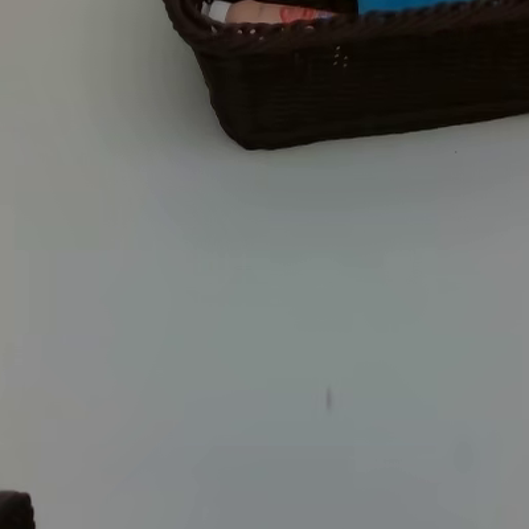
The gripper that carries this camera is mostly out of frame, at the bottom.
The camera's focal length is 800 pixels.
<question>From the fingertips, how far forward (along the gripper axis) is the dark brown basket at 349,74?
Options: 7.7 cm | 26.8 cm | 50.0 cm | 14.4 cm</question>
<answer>26.8 cm</answer>
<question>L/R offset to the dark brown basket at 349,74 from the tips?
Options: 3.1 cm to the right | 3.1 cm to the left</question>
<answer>3.1 cm to the right</answer>
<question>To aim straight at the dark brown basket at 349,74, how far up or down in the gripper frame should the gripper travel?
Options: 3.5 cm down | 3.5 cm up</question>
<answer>3.5 cm up</answer>
